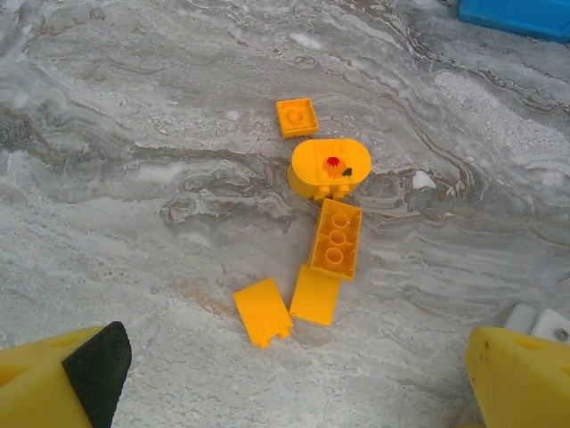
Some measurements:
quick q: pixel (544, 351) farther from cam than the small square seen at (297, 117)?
Nope
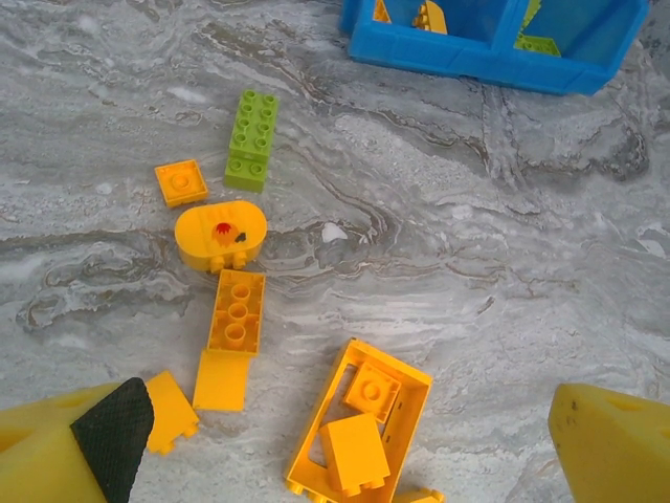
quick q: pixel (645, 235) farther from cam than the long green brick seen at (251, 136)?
Yep
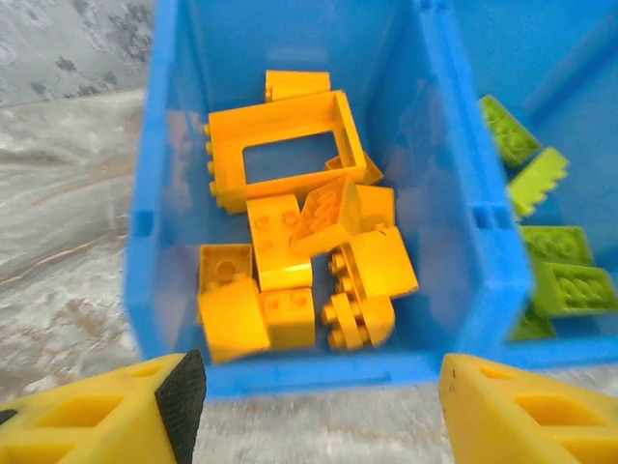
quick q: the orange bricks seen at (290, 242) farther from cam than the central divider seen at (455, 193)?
Yep
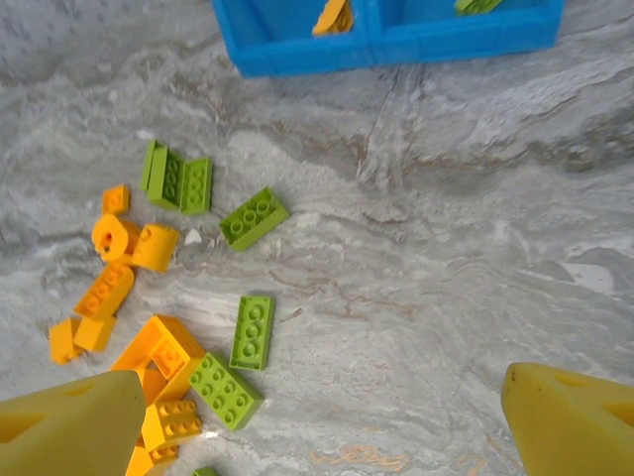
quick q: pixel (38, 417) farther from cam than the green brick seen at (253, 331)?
Nope
